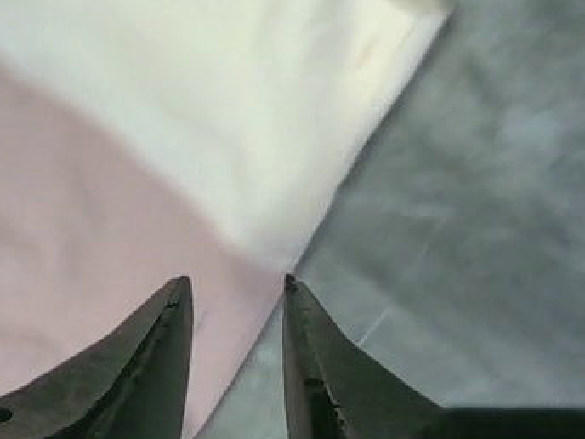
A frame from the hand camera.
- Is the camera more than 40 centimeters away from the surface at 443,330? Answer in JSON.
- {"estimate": false}
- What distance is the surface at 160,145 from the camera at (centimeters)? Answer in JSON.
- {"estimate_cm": 17.5}
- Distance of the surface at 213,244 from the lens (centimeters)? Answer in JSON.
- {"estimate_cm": 18.9}
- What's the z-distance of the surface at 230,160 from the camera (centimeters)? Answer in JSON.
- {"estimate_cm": 17.3}
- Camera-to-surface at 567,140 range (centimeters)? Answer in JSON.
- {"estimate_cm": 15.2}
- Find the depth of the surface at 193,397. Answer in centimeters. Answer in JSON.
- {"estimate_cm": 22.8}
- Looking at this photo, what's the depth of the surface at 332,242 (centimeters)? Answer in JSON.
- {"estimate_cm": 18.1}
